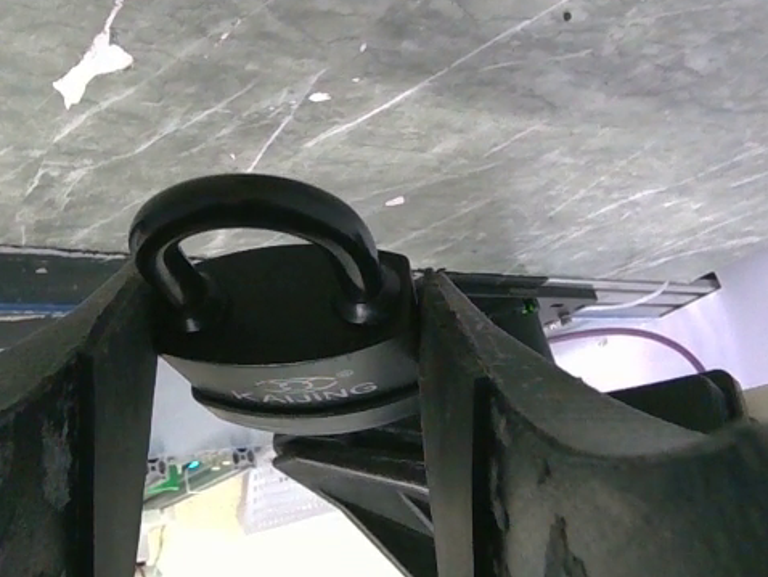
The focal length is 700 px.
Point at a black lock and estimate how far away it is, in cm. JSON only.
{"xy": [286, 338], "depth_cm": 13.5}
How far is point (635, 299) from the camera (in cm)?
65.0
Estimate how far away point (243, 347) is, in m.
0.135
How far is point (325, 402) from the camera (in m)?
0.148
